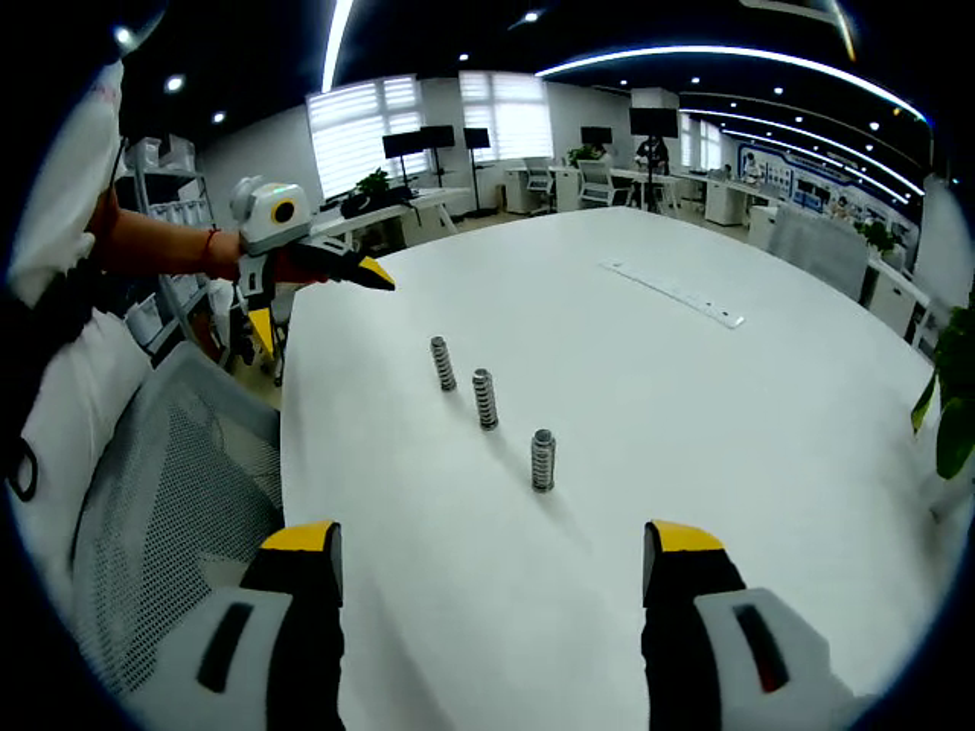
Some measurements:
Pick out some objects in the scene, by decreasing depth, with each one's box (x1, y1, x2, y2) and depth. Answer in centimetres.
1. black monitor: [580, 126, 612, 145]; 436.7 cm
2. white office chair: [524, 158, 555, 216]; 380.7 cm
3. black monitor: [463, 128, 491, 149]; 376.9 cm
4. black monitor: [420, 125, 456, 149]; 345.5 cm
5. black monitor: [382, 131, 427, 158]; 333.0 cm
6. green potted plant: [567, 145, 599, 168]; 332.7 cm
7. white office chair: [577, 160, 631, 206]; 308.8 cm
8. green potted plant: [356, 169, 390, 196]; 246.2 cm
9. white office desk: [311, 187, 471, 244]; 181.4 cm
10. white ruler: [600, 260, 745, 329]; 41.7 cm
11. metal spring: [430, 337, 457, 391]; 30.3 cm
12. metal spring: [472, 369, 498, 429]; 25.5 cm
13. metal spring: [532, 429, 556, 492]; 19.7 cm

